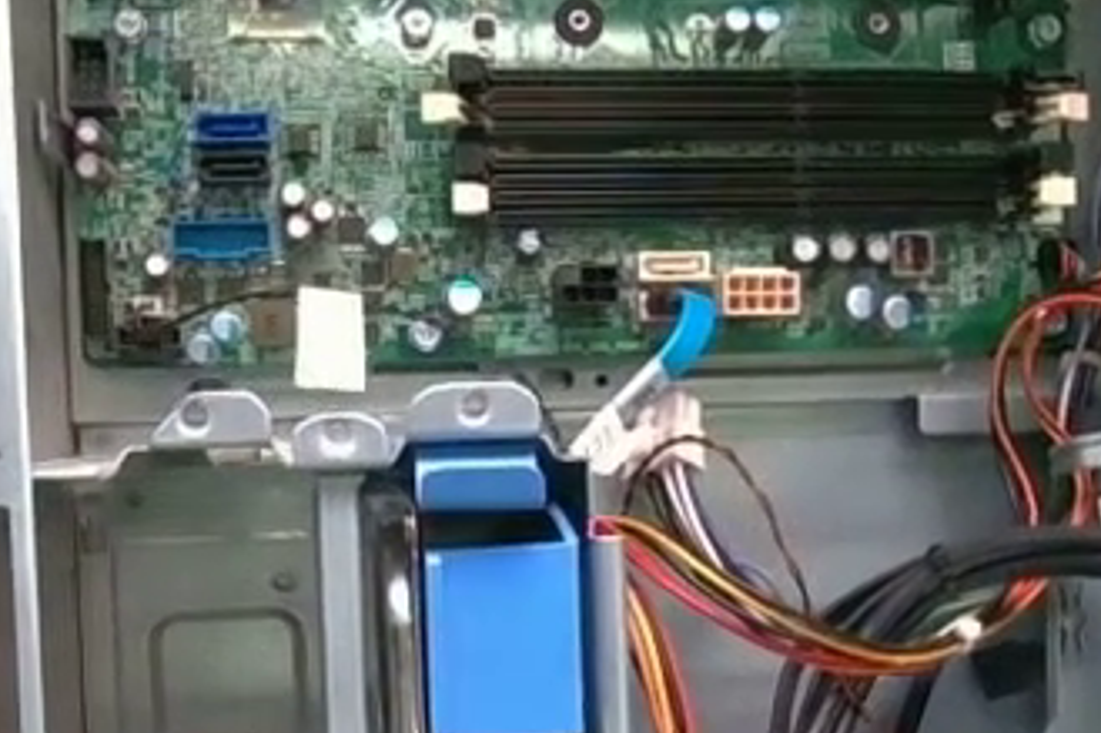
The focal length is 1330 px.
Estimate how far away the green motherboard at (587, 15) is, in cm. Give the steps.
True span ≈ 24.8 cm
Opposite edges: (65, 15), (1065, 15)
Span in pixels = 1065 - 65 = 1000 px
Depth = focal length × true span / span in pixels = 1330 × 24.8 / 1000 = 33.0 cm
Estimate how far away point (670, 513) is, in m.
0.32
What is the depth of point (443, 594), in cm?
17.9
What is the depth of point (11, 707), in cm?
16.2
